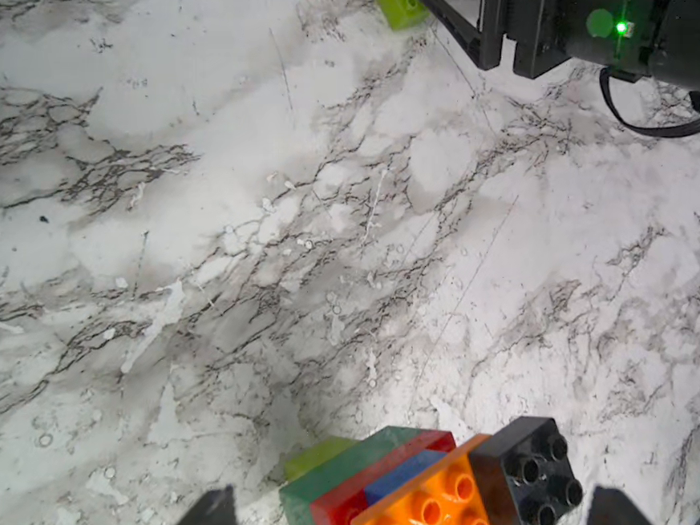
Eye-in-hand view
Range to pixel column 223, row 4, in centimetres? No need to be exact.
roughly 32 centimetres
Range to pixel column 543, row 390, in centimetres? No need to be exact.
roughly 39 centimetres
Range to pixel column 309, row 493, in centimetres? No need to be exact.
roughly 24 centimetres
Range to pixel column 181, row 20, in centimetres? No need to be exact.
roughly 30 centimetres
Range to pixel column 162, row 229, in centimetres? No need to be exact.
roughly 28 centimetres
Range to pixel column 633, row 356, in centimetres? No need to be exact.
roughly 44 centimetres
